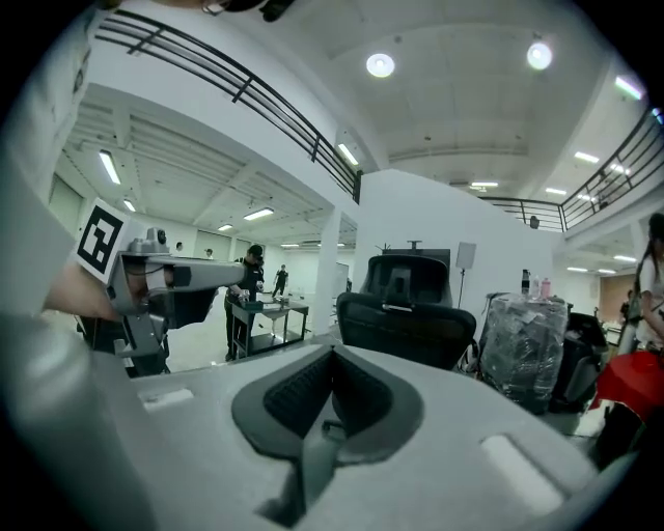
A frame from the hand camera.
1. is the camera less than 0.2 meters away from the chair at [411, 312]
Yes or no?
No.
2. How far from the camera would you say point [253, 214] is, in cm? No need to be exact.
About 313 centimeters.
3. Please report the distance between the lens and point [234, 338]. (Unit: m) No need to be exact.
About 1.74 meters.
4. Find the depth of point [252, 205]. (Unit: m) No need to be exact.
About 3.33 meters.
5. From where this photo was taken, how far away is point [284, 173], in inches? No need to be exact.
About 72 inches.
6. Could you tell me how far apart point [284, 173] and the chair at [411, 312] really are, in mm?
About 2120 millimeters.
